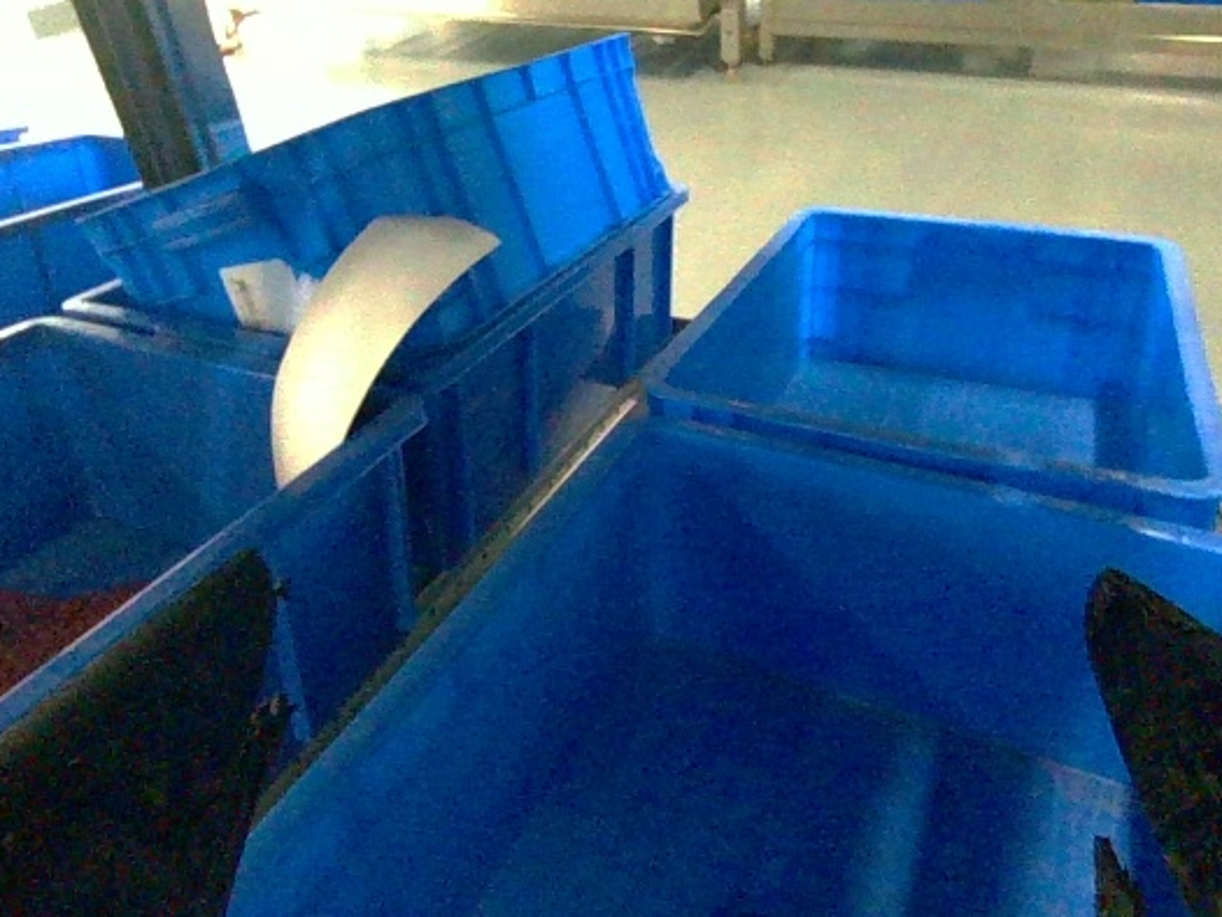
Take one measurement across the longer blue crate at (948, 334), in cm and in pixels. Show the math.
Actual size ≈ 32.4 cm
Edges: (730, 288), (1212, 391)
Size in pixels = sqrt((1212 - 730)^2 + (391 - 288)^2) = 493 px
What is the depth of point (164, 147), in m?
0.94
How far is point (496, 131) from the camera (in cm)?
70.3
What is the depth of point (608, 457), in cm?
50.9
